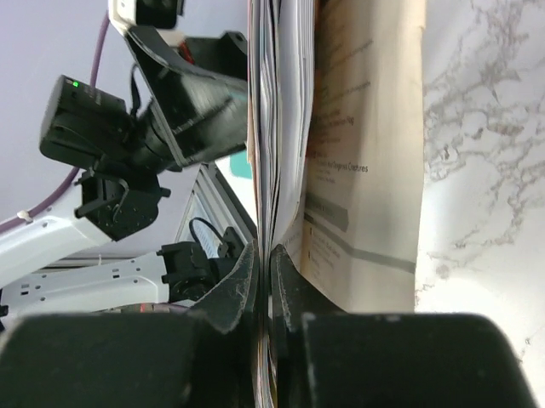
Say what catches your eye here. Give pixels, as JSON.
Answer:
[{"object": "pages", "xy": [366, 170]}]

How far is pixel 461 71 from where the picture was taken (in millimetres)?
308

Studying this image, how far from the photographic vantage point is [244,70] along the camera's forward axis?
28.1cm

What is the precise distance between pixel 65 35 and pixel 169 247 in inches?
15.01

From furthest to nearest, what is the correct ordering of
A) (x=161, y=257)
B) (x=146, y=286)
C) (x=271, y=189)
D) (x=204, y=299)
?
(x=161, y=257), (x=146, y=286), (x=271, y=189), (x=204, y=299)

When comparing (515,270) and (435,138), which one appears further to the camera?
(435,138)

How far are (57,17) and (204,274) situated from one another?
0.459m

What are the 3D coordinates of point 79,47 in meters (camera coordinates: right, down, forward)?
(-0.317, -0.262, 0.546)

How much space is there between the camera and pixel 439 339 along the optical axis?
0.032m

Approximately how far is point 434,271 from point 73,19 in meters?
0.624

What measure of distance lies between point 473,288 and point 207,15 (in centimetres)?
59.7

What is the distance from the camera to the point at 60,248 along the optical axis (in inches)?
13.86

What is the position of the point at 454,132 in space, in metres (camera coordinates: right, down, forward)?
(0.172, -0.068, 0.310)

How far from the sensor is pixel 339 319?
1.53 inches

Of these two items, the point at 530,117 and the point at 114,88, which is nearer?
the point at 530,117

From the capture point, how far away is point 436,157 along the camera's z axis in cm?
32.3

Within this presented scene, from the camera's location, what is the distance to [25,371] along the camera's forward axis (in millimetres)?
31

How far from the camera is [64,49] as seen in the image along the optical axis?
21.18 inches
